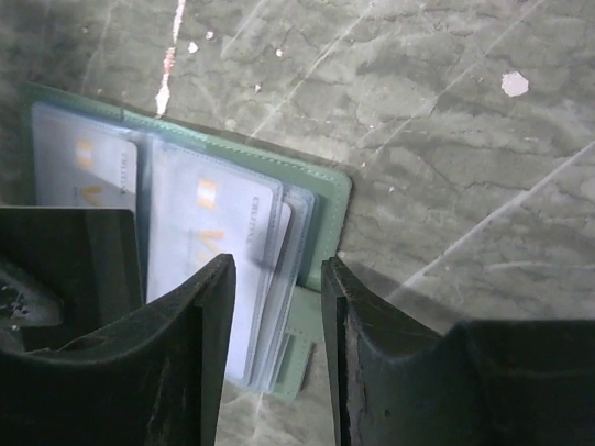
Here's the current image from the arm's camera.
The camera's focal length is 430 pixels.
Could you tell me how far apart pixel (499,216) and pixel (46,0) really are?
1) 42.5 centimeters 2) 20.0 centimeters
2
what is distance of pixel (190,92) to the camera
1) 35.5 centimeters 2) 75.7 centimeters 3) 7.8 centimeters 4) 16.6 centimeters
4
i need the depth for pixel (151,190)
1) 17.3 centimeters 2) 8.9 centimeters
1
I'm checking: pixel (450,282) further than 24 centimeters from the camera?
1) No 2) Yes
1
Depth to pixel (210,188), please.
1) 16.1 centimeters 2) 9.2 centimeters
1
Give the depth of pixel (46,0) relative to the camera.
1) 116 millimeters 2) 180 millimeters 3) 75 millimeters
2
